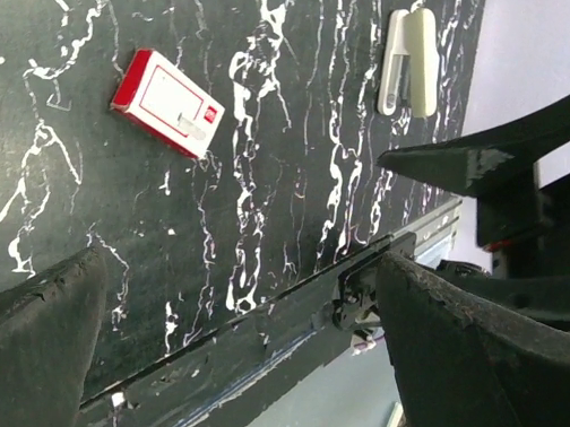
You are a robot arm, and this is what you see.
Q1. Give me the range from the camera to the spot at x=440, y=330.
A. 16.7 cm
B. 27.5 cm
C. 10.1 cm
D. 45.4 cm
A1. C

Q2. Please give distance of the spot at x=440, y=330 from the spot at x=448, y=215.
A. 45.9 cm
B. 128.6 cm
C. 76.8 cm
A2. C

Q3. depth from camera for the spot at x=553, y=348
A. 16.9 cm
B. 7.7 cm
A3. B

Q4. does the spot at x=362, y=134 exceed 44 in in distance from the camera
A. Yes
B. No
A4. B

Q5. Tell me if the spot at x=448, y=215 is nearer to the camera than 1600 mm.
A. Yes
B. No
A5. A

